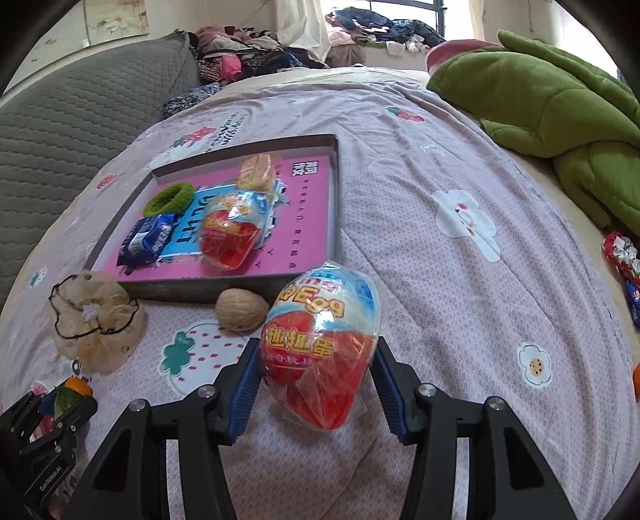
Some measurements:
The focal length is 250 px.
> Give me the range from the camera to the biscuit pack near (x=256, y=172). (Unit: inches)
Estimated at 9.2 inches.
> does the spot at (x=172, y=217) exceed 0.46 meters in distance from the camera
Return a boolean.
False
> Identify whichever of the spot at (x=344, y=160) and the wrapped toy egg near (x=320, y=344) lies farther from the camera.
My answer is the spot at (x=344, y=160).
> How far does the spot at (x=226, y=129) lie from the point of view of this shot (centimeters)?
Depth: 41.5 centimeters.
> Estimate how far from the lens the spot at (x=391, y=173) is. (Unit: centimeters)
Roughly 25.8 centimeters from the viewpoint.
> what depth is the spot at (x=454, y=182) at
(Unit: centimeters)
The spot at (x=454, y=182) sits about 23.6 centimeters away.
